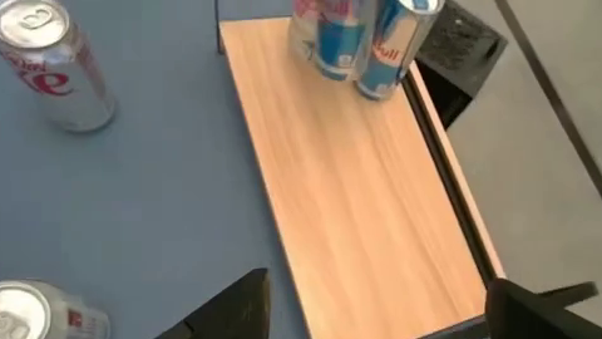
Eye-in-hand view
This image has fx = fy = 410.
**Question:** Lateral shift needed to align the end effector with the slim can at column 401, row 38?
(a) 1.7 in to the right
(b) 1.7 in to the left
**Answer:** (a) 1.7 in to the right

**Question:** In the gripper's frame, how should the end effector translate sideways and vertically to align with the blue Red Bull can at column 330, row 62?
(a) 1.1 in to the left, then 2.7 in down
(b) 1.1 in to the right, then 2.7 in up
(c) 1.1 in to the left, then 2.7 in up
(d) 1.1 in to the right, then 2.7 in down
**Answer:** (c) 1.1 in to the left, then 2.7 in up

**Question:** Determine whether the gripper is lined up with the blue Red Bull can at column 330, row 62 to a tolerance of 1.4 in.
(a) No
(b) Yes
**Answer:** (a) No

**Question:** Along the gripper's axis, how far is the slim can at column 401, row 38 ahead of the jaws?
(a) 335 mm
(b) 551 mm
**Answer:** (a) 335 mm

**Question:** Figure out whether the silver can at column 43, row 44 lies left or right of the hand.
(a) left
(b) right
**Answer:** (a) left

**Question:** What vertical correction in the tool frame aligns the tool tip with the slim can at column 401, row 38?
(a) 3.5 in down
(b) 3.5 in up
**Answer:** (b) 3.5 in up

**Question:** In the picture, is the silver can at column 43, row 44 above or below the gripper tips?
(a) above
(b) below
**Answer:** (a) above

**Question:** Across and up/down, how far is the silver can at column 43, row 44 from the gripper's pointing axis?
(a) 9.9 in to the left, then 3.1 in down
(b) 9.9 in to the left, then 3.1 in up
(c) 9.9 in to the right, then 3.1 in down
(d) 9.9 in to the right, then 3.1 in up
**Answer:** (b) 9.9 in to the left, then 3.1 in up

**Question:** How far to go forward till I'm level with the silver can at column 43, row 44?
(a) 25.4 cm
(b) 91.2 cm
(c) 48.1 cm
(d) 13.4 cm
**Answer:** (a) 25.4 cm

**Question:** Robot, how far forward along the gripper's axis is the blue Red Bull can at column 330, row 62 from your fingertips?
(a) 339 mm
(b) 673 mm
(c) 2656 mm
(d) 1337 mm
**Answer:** (a) 339 mm

